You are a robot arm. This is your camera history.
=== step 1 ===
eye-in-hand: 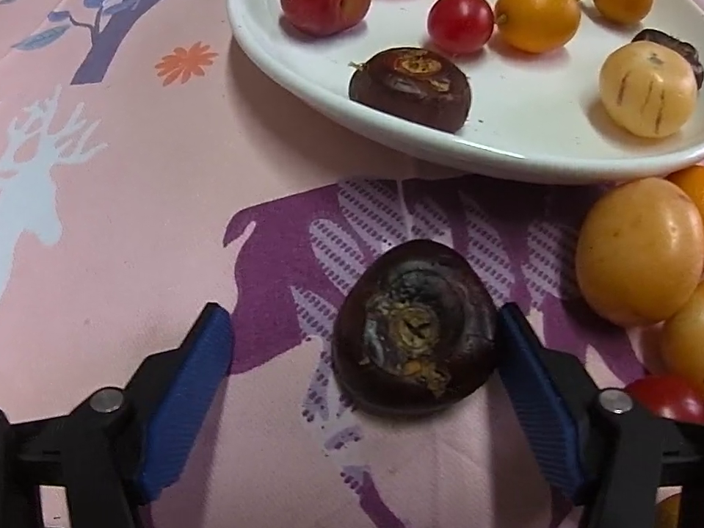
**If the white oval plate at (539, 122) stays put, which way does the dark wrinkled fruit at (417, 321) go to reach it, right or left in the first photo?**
right

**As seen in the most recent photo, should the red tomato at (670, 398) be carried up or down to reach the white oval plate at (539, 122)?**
up

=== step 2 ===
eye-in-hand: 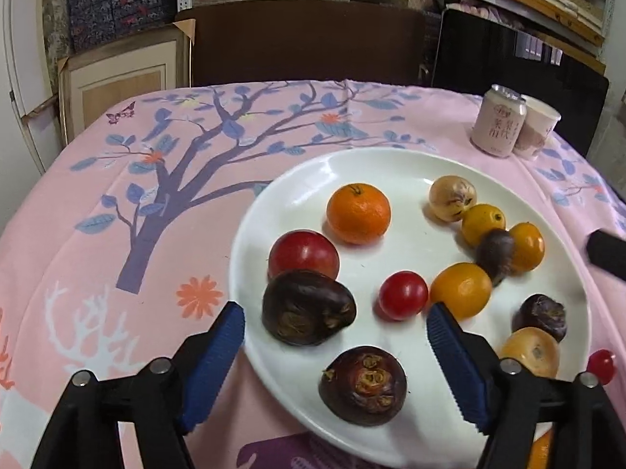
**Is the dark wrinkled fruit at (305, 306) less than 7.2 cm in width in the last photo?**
Yep

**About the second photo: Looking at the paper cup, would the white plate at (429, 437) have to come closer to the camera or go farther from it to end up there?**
farther

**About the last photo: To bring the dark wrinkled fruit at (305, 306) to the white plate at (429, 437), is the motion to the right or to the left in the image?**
right

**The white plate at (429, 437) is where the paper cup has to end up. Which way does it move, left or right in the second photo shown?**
left

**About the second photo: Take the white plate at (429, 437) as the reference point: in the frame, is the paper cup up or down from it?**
up

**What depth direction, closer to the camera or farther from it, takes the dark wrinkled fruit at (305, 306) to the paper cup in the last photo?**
farther

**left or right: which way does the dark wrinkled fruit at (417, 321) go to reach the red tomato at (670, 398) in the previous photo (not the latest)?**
right

